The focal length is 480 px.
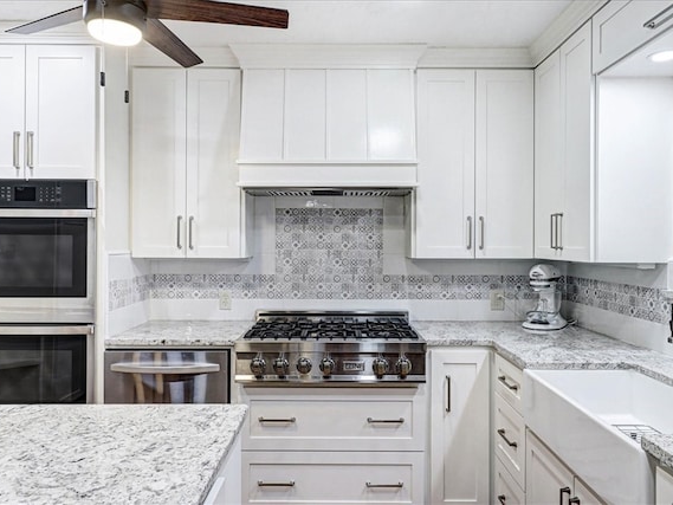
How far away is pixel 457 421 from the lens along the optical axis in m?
2.38

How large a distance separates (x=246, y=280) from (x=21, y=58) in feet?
5.38

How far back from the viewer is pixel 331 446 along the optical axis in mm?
2327

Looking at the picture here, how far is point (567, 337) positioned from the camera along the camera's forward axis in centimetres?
242

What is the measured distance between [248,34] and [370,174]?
3.20 ft

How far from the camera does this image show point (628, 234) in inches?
80.3

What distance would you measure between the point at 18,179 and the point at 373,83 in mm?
1886

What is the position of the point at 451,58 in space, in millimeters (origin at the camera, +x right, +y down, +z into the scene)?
(648, -1094, 2696)

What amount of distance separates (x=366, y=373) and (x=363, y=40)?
1.76 m

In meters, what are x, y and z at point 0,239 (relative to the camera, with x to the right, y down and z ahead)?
(-1.63, -0.06, 2.34)

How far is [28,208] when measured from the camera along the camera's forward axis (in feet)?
7.75

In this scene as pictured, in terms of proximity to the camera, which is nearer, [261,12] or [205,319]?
[261,12]

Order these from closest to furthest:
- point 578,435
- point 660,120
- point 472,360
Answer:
point 578,435, point 660,120, point 472,360

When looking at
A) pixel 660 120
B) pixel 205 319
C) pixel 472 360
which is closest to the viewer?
pixel 660 120

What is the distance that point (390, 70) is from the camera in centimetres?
266

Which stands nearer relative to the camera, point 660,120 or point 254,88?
point 660,120

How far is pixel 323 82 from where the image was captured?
2669mm

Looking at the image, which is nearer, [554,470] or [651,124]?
[554,470]

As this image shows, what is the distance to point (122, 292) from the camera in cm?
260

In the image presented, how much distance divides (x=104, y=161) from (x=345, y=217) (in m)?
1.37

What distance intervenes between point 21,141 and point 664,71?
2951mm

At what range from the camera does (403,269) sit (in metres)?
3.01

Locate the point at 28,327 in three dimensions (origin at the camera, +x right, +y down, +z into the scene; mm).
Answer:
(-1493, 362, 2345)
